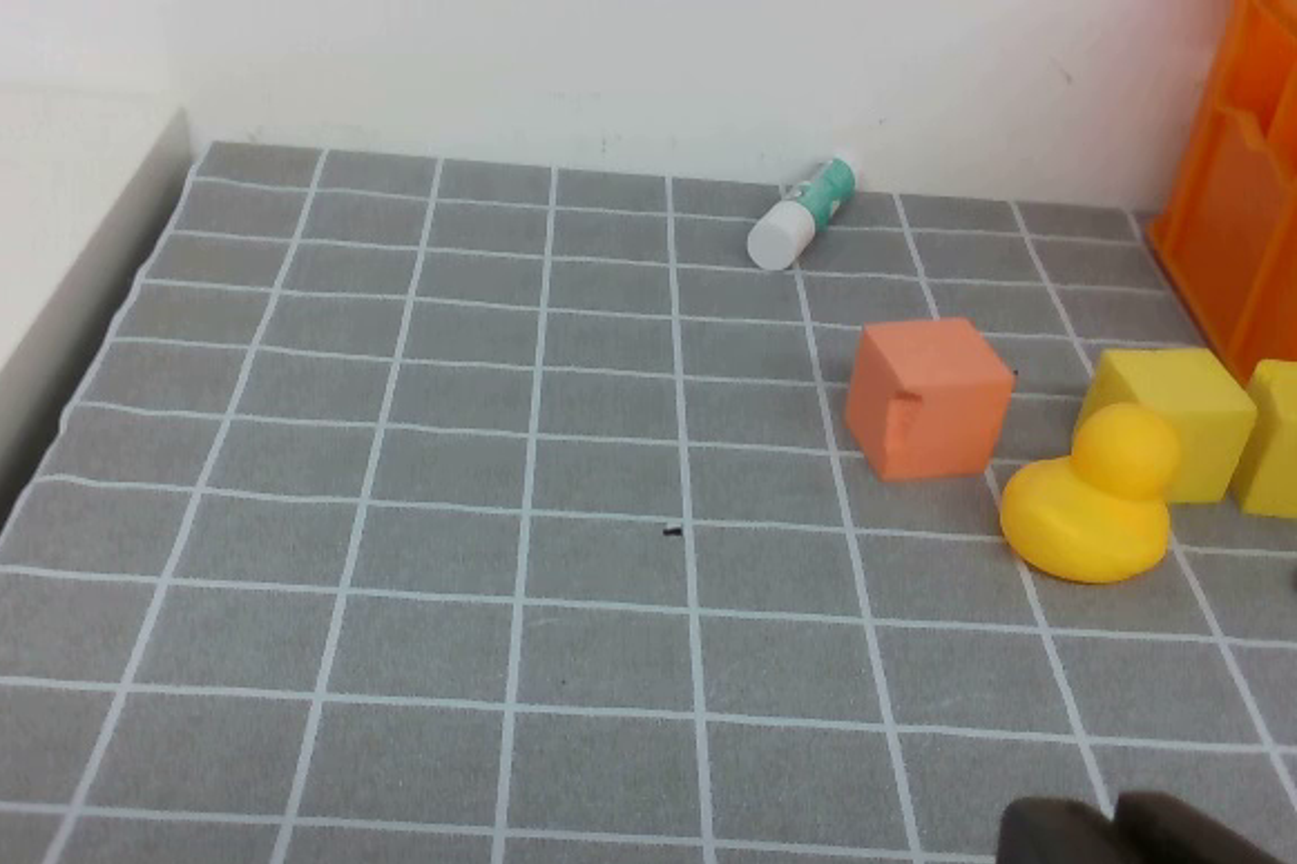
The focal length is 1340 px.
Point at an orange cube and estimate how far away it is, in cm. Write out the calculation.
Pixel: (936, 396)
Edges: (848, 405), (1010, 394)
Size in the image = √((1010 - 848)² + (405 - 394)²) = 162 px
Real size ≈ 5.6 cm
Depth = focal length × real size / size in the image = 1340 × 5.6 / 162 = 46.3 cm
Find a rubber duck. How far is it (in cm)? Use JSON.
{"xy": [1083, 503], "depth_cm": 42.4}
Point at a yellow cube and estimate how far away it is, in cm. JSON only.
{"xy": [1190, 414], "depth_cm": 43.9}
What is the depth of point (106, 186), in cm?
57.4
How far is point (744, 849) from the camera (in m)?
0.343
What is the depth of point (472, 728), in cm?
36.9
